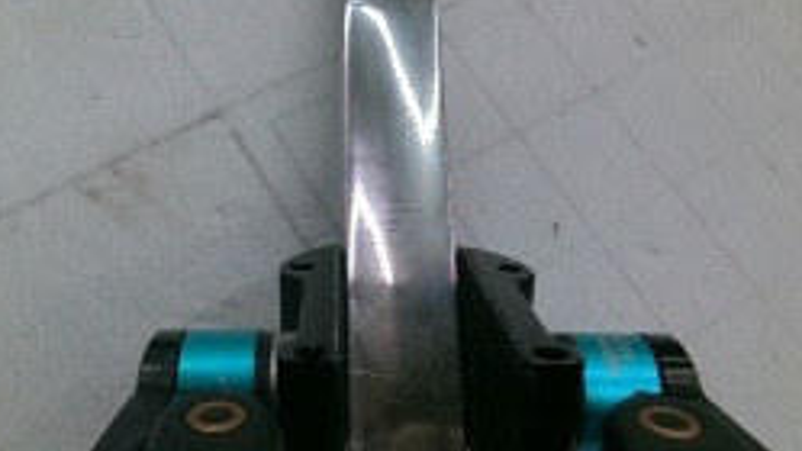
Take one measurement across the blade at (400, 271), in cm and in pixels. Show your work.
True size ~ 1.4 cm
Edges: (348, 273), (451, 270)
Size in pixels = sqrt((451 - 348)**2 + (273 - 270)**2) = 103 px
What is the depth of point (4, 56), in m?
0.13
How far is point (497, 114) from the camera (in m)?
0.13
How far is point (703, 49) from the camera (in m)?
0.14
